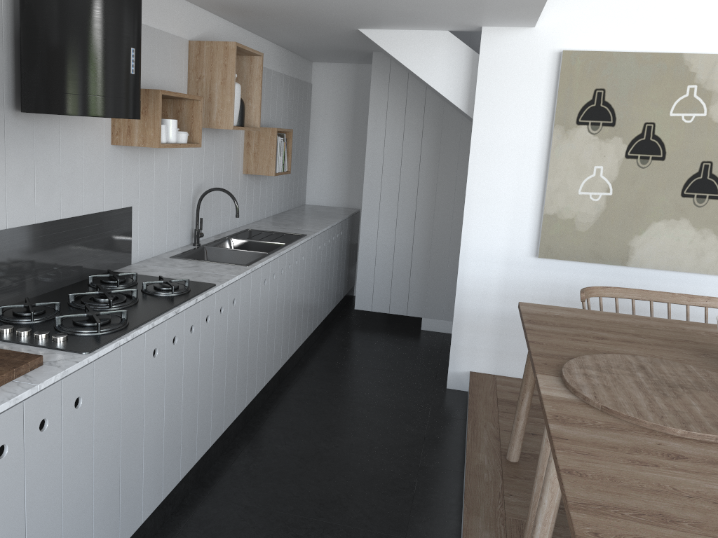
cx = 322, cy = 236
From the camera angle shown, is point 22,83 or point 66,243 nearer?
point 22,83

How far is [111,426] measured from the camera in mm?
2044

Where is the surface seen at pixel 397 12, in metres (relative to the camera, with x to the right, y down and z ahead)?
(0.41, -1.24, 3.45)

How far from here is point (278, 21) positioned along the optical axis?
12.9 feet

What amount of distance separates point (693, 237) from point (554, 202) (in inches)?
30.7

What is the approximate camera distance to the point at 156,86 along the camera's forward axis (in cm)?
322

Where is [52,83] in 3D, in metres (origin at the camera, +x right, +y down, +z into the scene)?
(-0.92, -0.51, 2.09)

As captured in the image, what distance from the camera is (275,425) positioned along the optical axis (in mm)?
3418

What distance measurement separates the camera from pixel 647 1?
11.4ft

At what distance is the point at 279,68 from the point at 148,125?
2507mm

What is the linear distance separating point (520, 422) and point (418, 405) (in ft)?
3.29

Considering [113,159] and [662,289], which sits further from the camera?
[662,289]

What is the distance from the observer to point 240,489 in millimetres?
2791

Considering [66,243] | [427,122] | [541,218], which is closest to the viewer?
[66,243]

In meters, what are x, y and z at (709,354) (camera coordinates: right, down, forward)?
(1.41, 0.43, 2.26)

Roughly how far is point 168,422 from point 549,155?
2634mm

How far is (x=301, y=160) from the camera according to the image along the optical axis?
598 centimetres

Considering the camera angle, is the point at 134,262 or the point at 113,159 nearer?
the point at 113,159

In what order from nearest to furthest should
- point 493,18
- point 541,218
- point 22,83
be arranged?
point 22,83 → point 493,18 → point 541,218

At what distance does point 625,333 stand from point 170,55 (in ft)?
8.48

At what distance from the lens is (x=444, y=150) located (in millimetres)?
5038

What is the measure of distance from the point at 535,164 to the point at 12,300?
2.91 m

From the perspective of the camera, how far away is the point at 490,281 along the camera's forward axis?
3905 mm
